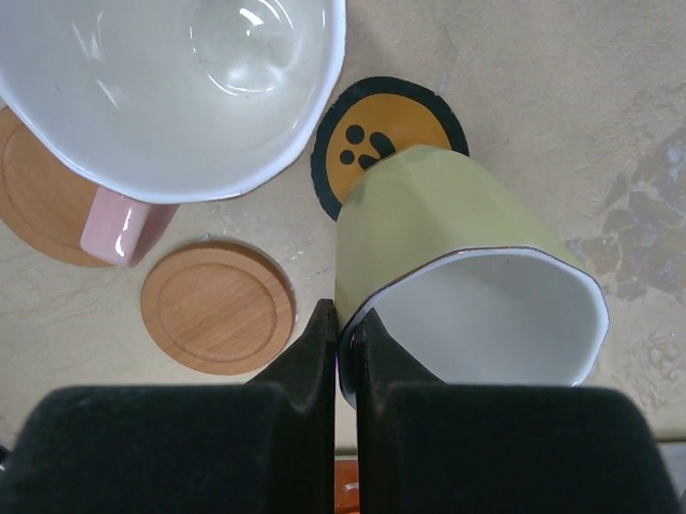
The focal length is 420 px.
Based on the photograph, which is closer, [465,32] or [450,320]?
[450,320]

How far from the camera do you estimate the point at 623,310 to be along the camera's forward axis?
27.0 centimetres

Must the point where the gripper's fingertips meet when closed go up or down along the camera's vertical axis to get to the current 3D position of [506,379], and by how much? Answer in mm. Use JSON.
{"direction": "down", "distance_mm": 27}

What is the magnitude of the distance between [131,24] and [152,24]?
0.67 inches

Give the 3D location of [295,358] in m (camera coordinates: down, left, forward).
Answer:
(0.021, 0.012, 0.092)

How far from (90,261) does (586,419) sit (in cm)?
25.7

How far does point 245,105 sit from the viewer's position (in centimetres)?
19.0

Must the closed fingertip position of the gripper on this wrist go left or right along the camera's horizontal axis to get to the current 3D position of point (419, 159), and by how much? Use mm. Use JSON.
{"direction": "right", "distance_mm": 29}

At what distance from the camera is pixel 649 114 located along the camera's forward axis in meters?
0.218

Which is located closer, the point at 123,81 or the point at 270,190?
the point at 123,81

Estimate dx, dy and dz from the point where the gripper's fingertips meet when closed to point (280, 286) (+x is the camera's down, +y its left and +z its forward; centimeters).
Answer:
(-0.2, 3.9, 9.3)

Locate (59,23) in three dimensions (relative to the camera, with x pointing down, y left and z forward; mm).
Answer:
(-63, 77, 110)

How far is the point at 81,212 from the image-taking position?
0.219 metres

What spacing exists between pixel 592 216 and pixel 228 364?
0.236 meters

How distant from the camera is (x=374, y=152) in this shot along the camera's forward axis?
21.8 centimetres

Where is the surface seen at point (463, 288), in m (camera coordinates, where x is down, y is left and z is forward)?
(0.010, -0.045, 0.167)

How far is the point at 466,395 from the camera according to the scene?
34 mm

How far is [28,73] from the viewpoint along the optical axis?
0.327ft

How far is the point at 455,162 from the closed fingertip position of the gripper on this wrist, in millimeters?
71

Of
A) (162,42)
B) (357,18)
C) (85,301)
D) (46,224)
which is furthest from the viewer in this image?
(85,301)

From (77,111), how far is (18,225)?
0.502ft

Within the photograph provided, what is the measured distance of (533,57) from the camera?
203 millimetres

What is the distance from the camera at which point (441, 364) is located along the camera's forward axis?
16.2cm

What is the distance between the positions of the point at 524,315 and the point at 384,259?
2.65 inches

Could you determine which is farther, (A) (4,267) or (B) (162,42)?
(A) (4,267)

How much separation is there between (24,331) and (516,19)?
325 mm

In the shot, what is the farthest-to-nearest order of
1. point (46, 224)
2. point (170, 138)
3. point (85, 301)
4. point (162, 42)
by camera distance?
1. point (85, 301)
2. point (46, 224)
3. point (162, 42)
4. point (170, 138)
